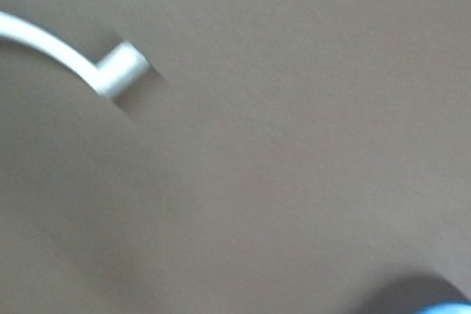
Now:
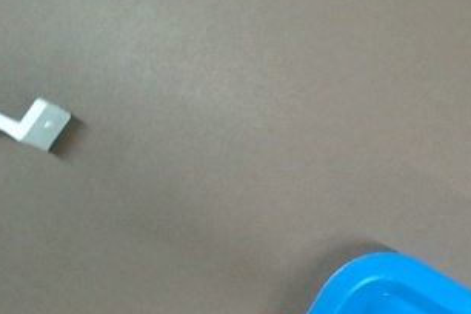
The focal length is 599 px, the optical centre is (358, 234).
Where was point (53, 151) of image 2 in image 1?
[116, 102]
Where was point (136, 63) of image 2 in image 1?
[237, 22]
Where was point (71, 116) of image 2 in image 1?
[150, 66]
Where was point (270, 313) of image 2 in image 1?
out of view
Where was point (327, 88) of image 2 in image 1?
[439, 110]
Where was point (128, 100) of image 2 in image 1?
[219, 63]
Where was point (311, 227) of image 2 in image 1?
[388, 247]
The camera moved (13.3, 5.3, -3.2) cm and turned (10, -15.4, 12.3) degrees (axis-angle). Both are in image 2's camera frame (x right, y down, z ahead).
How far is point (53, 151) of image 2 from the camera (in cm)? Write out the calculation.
In image 1: (116, 102)
Lens distortion: small
Corrected for the turn = (116, 102) rotated by (-10, 15.4, -12.3) degrees = (281, 247)
Shift in x = 281 − 53 = 228 px
Pixels from centre = 281 − 358 = -77 px
Depth = (focal length × move right − pixels from centre × move ahead) / shift = (599 × 13.3 − (-77) × (-3.2)) / 228 = (7966.7 − 246.4) / 228 = 7720.3 / 228 = 33.9 cm
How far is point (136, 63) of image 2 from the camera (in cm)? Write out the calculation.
In image 1: (237, 22)
Lens distortion: small
Corrected for the turn = (237, 22) rotated by (-10, 15.4, -12.3) degrees = (372, 149)
Shift in x = 372 − 136 = 236 px
Pixels from centre = 372 − 358 = 14 px
Depth = (focal length × move right − pixels from centre × move ahead) / shift = (599 × 13.3 − 14 × (-3.2)) / 236 = (7966.7 − (-44.8)) / 236 = 8011.5 / 236 = 33.9 cm
